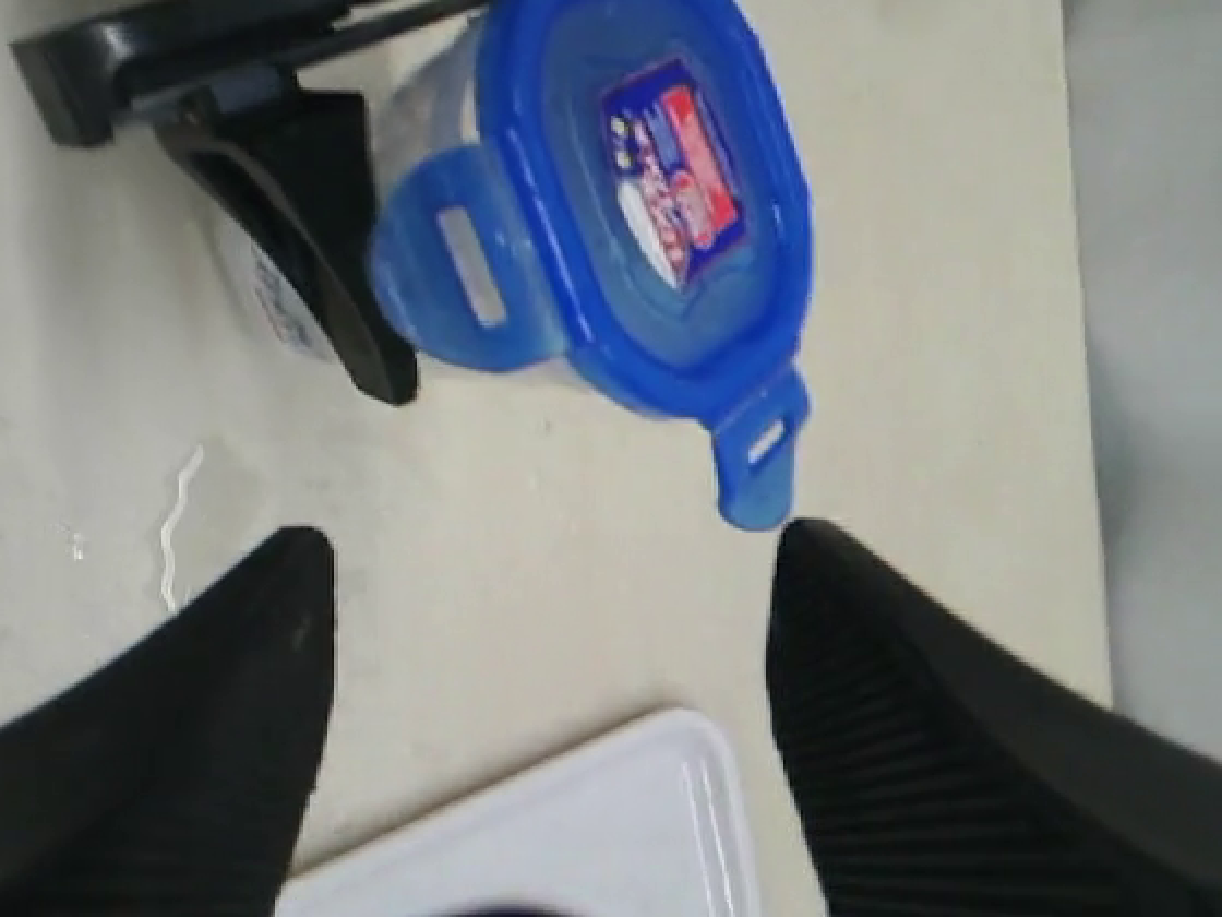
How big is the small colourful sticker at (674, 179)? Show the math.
Real span: about 3.3 cm
Edge pixels: (629, 80), (713, 263)
Span in the image = sqrt((713 - 629)^2 + (263 - 80)^2) = 201 px
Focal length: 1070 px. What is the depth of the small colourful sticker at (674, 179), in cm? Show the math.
Distance from the camera = focal length * real span / span in the image = 1070 * 3.3 / 201 = 17.6 cm
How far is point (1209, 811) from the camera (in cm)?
6.3
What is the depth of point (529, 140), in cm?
15.7
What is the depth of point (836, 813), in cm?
9.9
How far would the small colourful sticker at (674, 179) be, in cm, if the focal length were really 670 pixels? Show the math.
Distance from the camera = focal length * real span / span in the image = 670 * 3.3 / 201 = 11.0 cm
